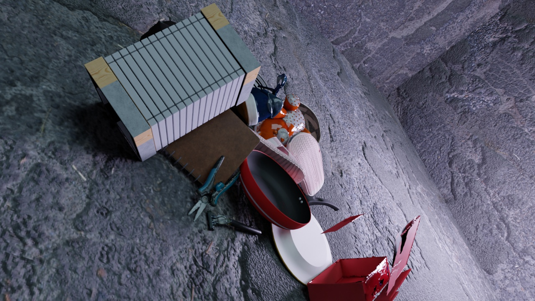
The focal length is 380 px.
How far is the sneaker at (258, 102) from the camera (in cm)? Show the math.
Edge pixels: (236, 106), (283, 86)
Real span across the line of sight ≈ 13.6 cm
Span in pixels = sqrt((283 - 236)^2 + (106 - 86)^2) = 51 px
Depth = focal length * real span / span in pixels = 380 * 13.6 / 51 = 101.3 cm
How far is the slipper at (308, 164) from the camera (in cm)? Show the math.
Edge pixels: (297, 133), (318, 191)
Real span across the line of sight ≈ 17.6 cm
Span in pixels = sqrt((318 - 297)^2 + (191 - 133)^2) = 62 px
Depth = focal length * real span / span in pixels = 380 * 17.6 / 62 = 107.9 cm
